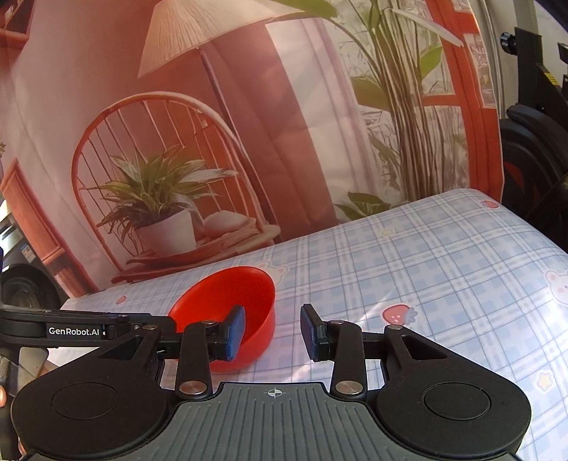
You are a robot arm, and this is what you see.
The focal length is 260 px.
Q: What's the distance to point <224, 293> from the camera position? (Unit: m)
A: Roughly 0.256 m.
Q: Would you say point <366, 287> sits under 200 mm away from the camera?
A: No.
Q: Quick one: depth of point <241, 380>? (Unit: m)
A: Roughly 0.211 m.
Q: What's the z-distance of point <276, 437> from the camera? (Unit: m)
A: Roughly 0.042 m.
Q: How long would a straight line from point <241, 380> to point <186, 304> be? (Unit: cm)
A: Roughly 8.8 cm.
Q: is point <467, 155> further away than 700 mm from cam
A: No.
